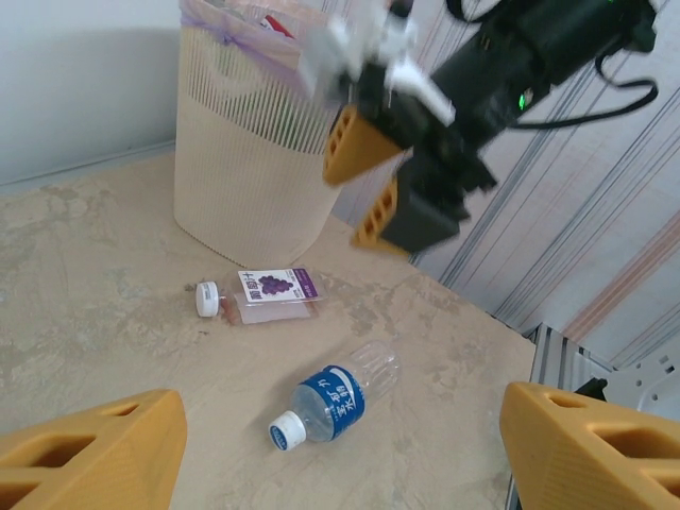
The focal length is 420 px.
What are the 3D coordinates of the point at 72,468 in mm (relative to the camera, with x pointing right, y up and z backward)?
(-39, -32, -61)

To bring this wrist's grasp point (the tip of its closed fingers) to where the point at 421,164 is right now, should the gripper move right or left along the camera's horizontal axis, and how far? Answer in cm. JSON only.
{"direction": "right", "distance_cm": 4.7}

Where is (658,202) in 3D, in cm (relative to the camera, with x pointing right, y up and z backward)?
(45.4, 7.0, -57.7)

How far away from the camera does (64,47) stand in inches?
23.17

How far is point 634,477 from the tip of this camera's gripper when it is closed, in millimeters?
55

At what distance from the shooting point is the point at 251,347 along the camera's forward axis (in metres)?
0.483

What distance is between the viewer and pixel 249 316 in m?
0.511

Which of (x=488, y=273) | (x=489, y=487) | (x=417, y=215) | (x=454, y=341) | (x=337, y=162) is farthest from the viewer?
(x=488, y=273)

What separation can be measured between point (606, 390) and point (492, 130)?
313 millimetres

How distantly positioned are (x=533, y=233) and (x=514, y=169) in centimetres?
11.0

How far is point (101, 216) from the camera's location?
563mm

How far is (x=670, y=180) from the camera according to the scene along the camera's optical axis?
0.561 m

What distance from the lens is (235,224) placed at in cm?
52.7

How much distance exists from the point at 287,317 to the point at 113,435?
1.525ft

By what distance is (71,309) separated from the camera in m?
0.441

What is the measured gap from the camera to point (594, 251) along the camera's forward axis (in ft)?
2.101

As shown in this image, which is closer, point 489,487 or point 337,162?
point 337,162

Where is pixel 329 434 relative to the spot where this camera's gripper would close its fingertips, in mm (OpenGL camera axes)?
(-6, -136, -293)

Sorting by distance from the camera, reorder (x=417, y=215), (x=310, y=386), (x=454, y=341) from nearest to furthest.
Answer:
(x=417, y=215) < (x=310, y=386) < (x=454, y=341)

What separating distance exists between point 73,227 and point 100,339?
0.185 m

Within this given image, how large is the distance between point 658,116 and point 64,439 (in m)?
0.700

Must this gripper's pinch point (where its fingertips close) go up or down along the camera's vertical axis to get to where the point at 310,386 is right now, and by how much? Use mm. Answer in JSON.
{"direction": "down", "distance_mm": 95}

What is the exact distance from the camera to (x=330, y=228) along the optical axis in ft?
2.394

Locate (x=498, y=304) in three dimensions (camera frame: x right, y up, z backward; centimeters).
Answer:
(29.7, -9.5, -75.2)

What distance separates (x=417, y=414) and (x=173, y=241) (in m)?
0.391

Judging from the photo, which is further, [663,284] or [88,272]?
[663,284]
